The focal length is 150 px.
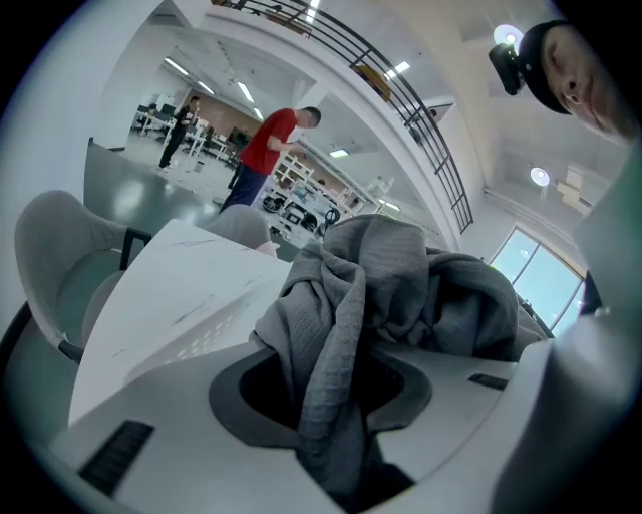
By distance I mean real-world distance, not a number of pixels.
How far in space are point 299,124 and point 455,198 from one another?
4.336 metres

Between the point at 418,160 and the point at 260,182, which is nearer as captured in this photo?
the point at 260,182

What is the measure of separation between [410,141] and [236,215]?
2977mm

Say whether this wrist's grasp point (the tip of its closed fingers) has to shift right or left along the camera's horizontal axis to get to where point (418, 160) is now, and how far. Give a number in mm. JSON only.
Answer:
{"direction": "right", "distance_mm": 1824}

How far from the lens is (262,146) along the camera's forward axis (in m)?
1.143

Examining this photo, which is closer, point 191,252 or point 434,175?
point 191,252

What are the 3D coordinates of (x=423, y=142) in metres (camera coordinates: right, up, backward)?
(2.146, 2.388, -2.300)

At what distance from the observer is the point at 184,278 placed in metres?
0.325

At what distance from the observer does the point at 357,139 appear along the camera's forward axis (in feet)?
9.604

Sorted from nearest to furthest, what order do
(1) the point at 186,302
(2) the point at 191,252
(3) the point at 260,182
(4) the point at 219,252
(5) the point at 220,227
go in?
(1) the point at 186,302, (2) the point at 191,252, (4) the point at 219,252, (5) the point at 220,227, (3) the point at 260,182

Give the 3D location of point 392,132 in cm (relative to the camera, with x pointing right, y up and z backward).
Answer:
(122.7, 211.2, -196.3)

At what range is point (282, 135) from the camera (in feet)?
3.626

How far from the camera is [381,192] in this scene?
8.792 ft

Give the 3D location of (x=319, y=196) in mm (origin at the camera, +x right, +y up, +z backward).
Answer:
(2, 1067, -2511)

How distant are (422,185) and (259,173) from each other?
10.112 feet

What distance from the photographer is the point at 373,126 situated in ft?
6.245

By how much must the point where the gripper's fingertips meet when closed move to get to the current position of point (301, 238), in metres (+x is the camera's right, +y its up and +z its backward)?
(-0.382, 0.461, -3.016)

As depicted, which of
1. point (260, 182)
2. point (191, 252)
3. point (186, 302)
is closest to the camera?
point (186, 302)

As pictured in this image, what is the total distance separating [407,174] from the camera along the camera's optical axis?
7.967ft

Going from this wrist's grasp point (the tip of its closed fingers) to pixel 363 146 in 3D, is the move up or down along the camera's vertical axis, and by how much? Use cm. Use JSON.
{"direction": "up", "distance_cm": 270.1}

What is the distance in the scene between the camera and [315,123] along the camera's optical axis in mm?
1251

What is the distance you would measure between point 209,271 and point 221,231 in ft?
1.500

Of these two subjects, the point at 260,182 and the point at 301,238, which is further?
the point at 301,238

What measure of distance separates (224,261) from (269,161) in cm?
120.9

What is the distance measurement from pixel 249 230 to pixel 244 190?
0.760 meters

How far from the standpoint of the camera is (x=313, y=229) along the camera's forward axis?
2975 mm

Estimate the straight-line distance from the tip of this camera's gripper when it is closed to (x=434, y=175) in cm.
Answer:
377.4
